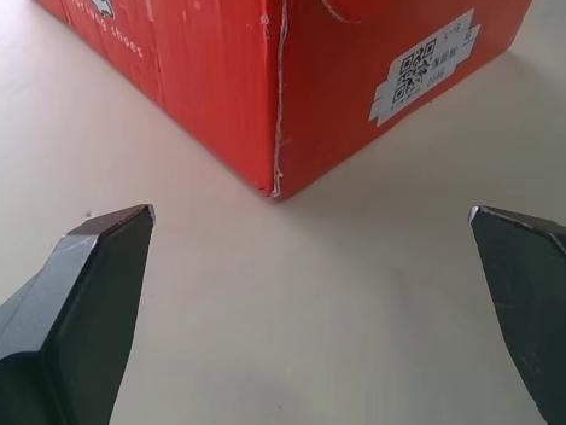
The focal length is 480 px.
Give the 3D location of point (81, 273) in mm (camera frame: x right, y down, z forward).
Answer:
(-29, 9, 69)

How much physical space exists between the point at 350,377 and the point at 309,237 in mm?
44

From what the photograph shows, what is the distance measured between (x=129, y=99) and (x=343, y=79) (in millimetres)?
97

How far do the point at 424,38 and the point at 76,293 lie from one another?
13.0 cm

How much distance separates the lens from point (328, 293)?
13.6 cm

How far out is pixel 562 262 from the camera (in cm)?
7.4

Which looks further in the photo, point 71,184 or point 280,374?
point 71,184

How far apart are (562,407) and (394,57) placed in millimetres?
104

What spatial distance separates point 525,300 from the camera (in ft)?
0.277

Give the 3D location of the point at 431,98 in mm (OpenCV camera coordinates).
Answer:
(58, -45, 187)

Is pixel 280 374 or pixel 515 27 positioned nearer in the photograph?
pixel 280 374

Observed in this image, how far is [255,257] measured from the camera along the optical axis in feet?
0.471

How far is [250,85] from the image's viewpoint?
123 millimetres

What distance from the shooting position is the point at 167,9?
0.138 metres

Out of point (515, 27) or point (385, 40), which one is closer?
point (385, 40)

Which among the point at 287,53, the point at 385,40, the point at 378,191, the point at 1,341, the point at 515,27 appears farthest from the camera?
the point at 515,27

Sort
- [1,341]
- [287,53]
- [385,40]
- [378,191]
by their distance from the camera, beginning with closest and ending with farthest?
1. [1,341]
2. [287,53]
3. [385,40]
4. [378,191]

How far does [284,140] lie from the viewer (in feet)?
0.431

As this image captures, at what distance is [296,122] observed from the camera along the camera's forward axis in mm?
130

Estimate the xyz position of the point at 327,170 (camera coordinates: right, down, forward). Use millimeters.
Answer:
(15, -14, 163)

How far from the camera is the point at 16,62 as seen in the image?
0.666ft

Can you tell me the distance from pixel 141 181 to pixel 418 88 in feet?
0.338

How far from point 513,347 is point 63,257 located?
0.079 meters
